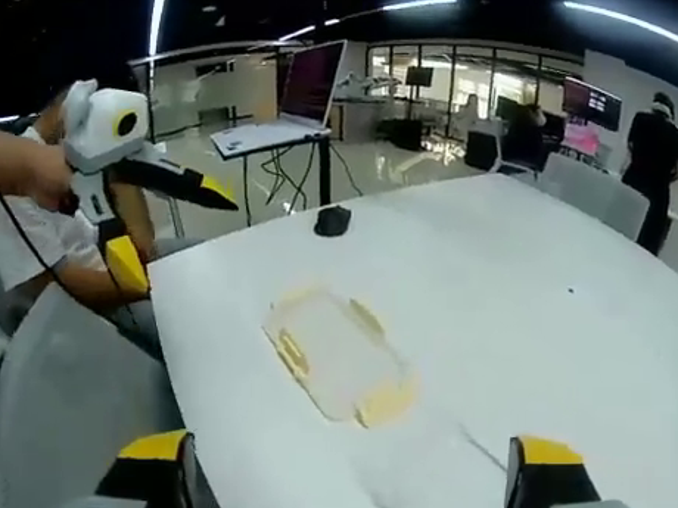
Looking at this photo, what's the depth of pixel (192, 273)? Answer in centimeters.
46.9cm
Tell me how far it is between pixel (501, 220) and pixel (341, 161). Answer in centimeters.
347.2cm
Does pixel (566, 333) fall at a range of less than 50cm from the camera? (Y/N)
Y
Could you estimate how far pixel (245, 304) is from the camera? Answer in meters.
0.405m
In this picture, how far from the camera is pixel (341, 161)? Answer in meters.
3.933m
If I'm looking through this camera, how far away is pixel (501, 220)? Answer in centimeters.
66.9cm
